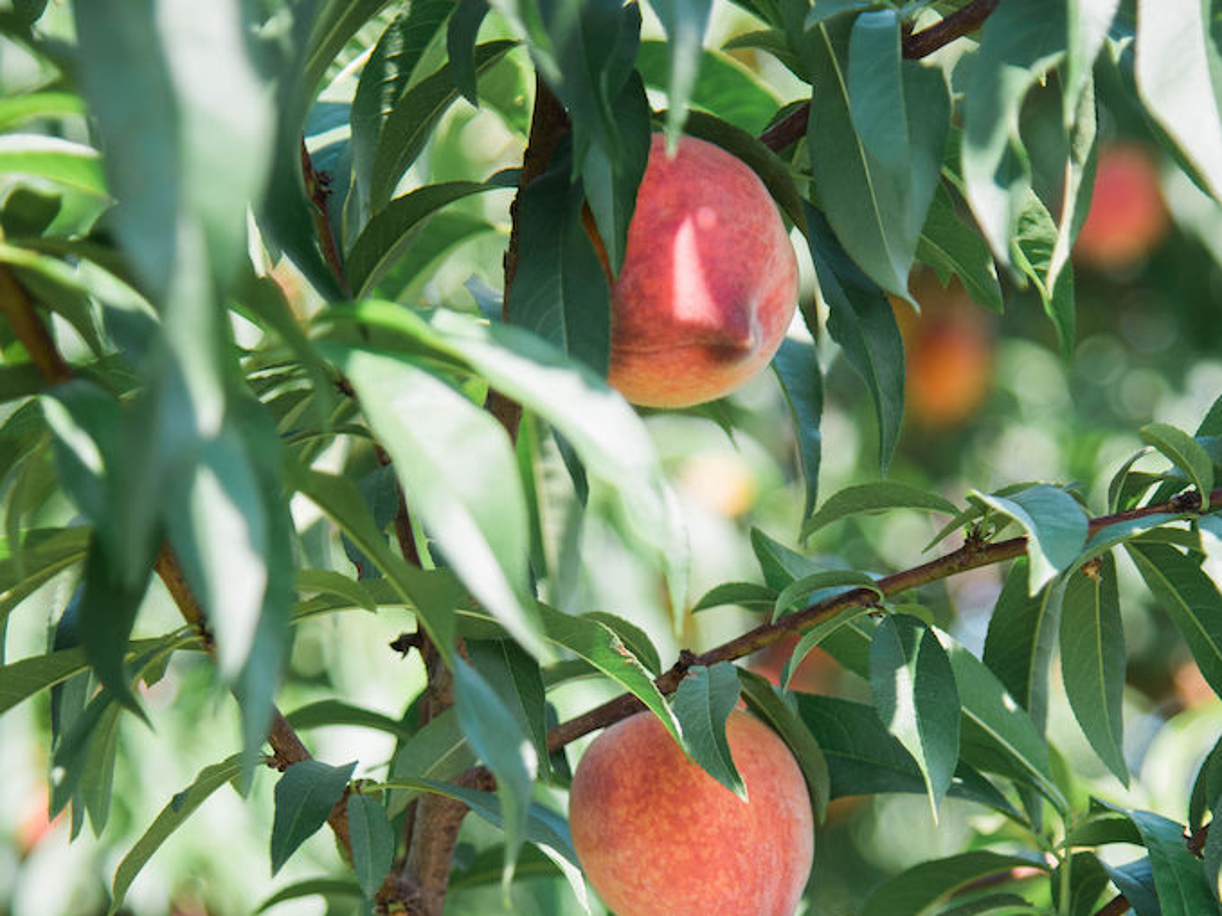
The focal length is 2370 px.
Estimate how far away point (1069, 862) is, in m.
0.732
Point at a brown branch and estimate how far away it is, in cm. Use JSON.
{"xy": [897, 587], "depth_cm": 68.8}
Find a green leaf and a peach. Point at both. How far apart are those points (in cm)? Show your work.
Green leaf: at (456, 479), depth ≈ 51.1 cm
Peach: at (697, 279), depth ≈ 69.4 cm
Gap across the image ≈ 9.1 cm
Depth gap = 69.4 - 51.1 = 18.3 cm
Total distance = sqrt(gap across the image^2 + depth gap^2) = sqrt(9.1^2 + 18.3^2) = 20.4 cm
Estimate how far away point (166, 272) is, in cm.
44.4
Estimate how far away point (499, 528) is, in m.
0.510
